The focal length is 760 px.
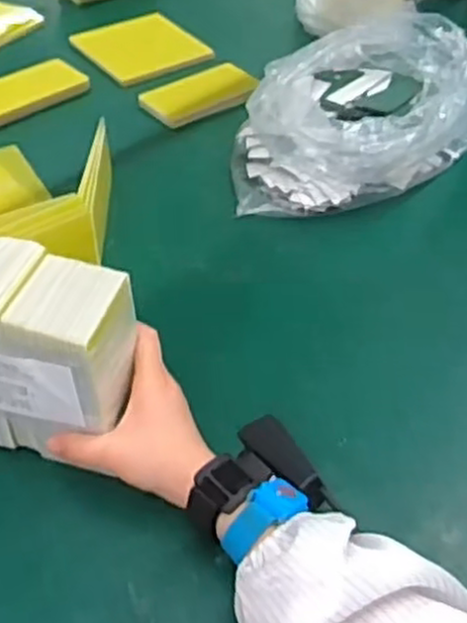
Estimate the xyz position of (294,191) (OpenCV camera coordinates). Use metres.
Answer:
(0.062, -0.122, 0.765)

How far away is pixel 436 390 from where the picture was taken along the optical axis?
62.1cm

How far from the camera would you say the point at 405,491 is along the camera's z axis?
21.42 inches

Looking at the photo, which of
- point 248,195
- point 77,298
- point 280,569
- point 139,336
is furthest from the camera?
point 248,195

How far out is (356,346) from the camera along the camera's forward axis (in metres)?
0.653

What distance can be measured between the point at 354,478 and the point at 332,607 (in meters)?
0.154

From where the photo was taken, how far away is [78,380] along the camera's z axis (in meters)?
0.472

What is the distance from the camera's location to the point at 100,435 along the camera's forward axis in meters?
0.505

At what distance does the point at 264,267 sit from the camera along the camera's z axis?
68.5 cm

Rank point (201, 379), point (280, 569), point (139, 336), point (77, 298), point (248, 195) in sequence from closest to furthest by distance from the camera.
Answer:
point (280, 569), point (77, 298), point (139, 336), point (201, 379), point (248, 195)

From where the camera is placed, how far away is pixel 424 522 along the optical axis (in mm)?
526

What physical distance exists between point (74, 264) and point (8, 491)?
16.6cm

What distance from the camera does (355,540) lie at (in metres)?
0.465

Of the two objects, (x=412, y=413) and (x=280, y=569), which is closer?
(x=280, y=569)

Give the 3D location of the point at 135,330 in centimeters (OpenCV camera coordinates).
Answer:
(-6.8, 1.3, 52.6)

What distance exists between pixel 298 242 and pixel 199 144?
0.628 feet

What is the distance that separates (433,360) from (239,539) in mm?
260

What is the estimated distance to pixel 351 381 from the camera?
0.623 m

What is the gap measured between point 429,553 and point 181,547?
0.541 ft

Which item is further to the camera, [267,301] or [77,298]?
[267,301]

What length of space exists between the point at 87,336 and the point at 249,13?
2.618 ft

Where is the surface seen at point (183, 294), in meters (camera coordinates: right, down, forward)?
(-0.043, -0.015, 0.652)

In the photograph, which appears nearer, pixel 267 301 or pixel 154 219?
pixel 267 301
